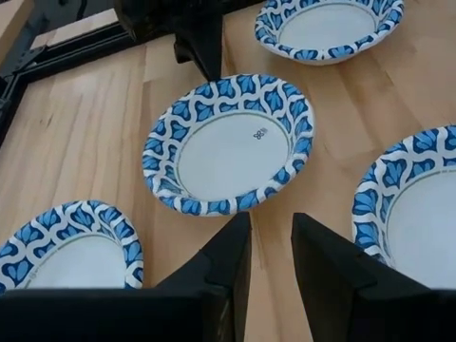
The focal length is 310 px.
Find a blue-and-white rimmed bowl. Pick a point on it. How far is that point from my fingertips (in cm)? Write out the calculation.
Where the fingertips would meet: at (278, 227), depth ≈ 11.0 cm
Blue-and-white rimmed bowl: at (227, 145), depth ≈ 35.8 cm
Forward = object depth − fingertip depth = 35.8 − 11.0 = 24.8 cm
Right of the fingertips ≈ -3.7 cm
Down from the fingertips ≈ -5.2 cm
Distance = √(forward² + right² + down²) = √(24.8² + (-3.7)² + (-5.2)²) = 25.6 cm
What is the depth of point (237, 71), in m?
0.44
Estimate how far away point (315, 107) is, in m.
0.36
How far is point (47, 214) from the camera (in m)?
0.32
